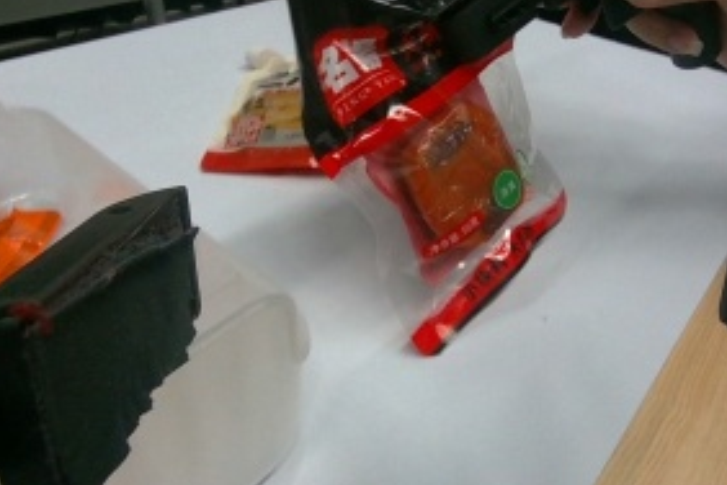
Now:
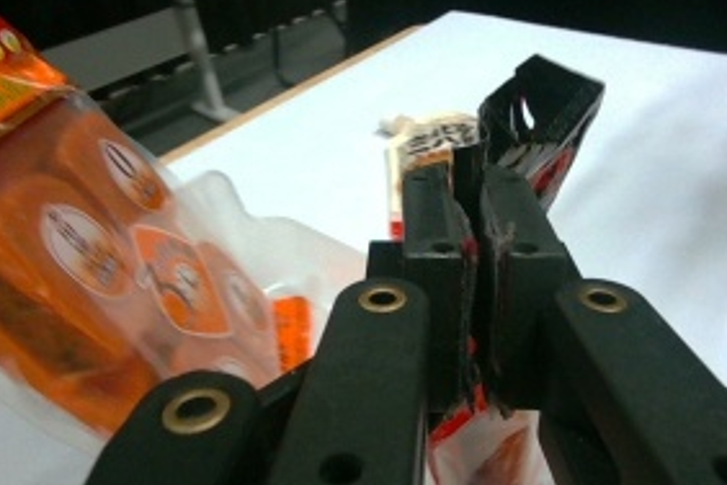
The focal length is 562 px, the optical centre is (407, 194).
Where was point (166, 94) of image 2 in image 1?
hidden
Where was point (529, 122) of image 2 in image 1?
moved
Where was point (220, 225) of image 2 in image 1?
out of view
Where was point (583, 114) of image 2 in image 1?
moved
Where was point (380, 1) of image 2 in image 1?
out of view
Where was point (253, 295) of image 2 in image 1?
out of view
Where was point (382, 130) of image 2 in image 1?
[248, 64]
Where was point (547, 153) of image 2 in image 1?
moved
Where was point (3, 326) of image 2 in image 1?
out of view
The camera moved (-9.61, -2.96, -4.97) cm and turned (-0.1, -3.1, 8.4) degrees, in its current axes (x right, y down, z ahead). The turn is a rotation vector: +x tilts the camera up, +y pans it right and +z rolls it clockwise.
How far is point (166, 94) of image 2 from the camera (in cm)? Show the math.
Match in image 1: hidden, so can't triangulate
Depth by eye ~ 219.5 cm
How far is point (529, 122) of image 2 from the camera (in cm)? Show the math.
Match in image 1: it moved, so can't triangulate
Depth by eye ~ 14.5 cm
